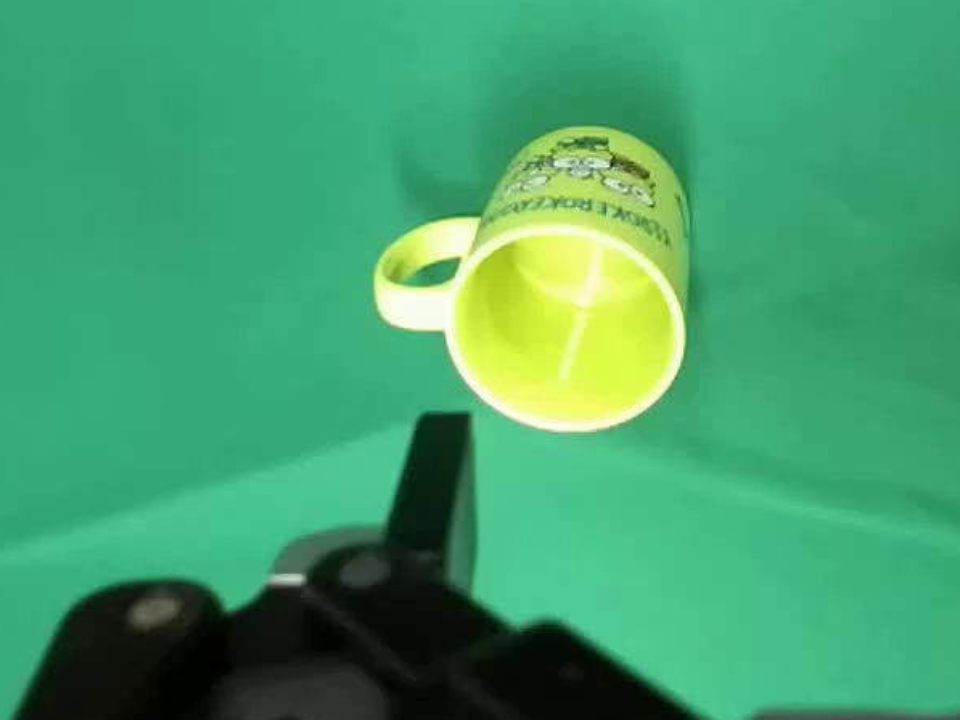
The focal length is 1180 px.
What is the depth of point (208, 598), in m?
0.110
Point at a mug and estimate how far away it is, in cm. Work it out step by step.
Pixel: (576, 317)
Edge pixels: (457, 371), (686, 204)
Apparent size = sqrt((686 - 457)^2 + (371 - 204)^2) = 283 px
Real size: about 11.1 cm
Depth = focal length * real size / apparent size = 1180 * 11.1 / 283 = 46.3 cm
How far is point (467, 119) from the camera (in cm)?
48.4
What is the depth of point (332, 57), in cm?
47.6
